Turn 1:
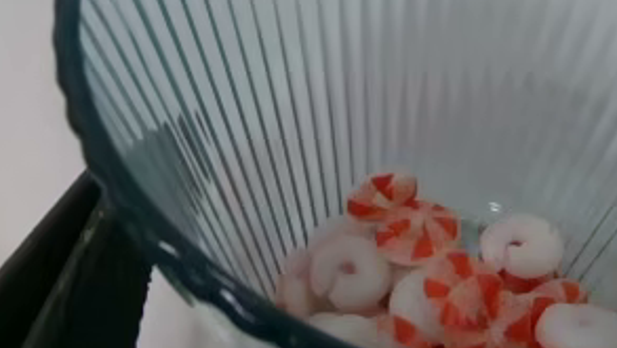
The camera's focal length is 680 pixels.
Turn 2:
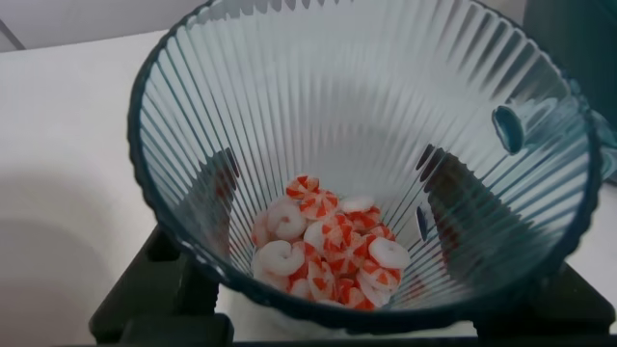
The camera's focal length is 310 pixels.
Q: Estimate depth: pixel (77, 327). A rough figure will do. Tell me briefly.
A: The camera depth at pixel (77, 327) is 13cm.
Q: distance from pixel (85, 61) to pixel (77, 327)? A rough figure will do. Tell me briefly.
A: The distance of pixel (85, 61) from pixel (77, 327) is about 19cm.
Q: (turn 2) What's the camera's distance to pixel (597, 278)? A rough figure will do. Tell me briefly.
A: The camera is separated from pixel (597, 278) by 14cm.
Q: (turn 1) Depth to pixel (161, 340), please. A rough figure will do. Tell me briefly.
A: The camera depth at pixel (161, 340) is 15cm.
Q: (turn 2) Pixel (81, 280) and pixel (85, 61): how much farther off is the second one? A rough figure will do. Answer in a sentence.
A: Relative to the camera, pixel (85, 61) is deeper than pixel (81, 280) by 9cm.
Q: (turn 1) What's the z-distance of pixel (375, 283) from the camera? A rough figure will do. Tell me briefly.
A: The camera's distance to pixel (375, 283) comes out to 13cm.
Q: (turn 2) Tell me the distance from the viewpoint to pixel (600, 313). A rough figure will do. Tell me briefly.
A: The camera's distance to pixel (600, 313) comes out to 6cm.
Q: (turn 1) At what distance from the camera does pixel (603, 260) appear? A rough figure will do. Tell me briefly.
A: The z-distance from the camera to pixel (603, 260) is 13cm.
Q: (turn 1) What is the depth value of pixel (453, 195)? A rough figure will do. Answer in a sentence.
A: From the look of it, pixel (453, 195) is 16cm from the camera.
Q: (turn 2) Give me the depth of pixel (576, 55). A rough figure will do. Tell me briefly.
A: Measured from the camera, pixel (576, 55) is 15cm away.
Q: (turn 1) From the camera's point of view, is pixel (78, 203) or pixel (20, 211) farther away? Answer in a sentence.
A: Comparing pixel (20, 211) with pixel (78, 203), the object at greater depth is pixel (20, 211).
